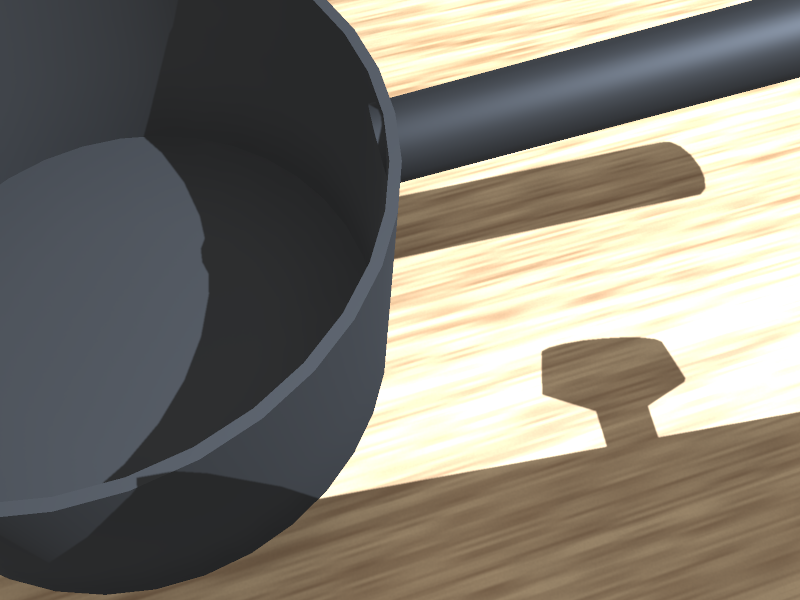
Prompt: the depth at pixel (697, 254)?
A: 103 mm
B: 563 mm
C: 182 mm
D: 320 mm
Response: D

Prompt: the depth at pixel (174, 271)?
A: 112 mm
B: 186 mm
C: 307 mm
Response: C

Prompt: the depth at pixel (211, 375)?
A: 131 mm
B: 431 mm
C: 195 mm
D: 290 mm
Response: D

